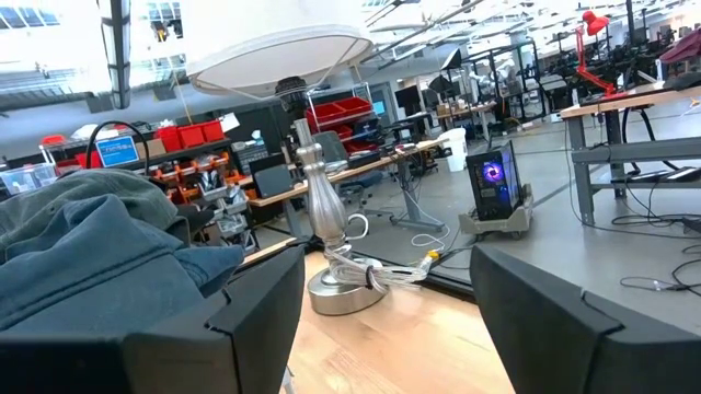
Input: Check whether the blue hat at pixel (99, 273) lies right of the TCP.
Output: nope
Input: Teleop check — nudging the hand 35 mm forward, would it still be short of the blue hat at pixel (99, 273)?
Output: yep
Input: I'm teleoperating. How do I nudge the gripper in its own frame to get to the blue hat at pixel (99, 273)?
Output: left by 153 mm, down by 52 mm, forward by 73 mm
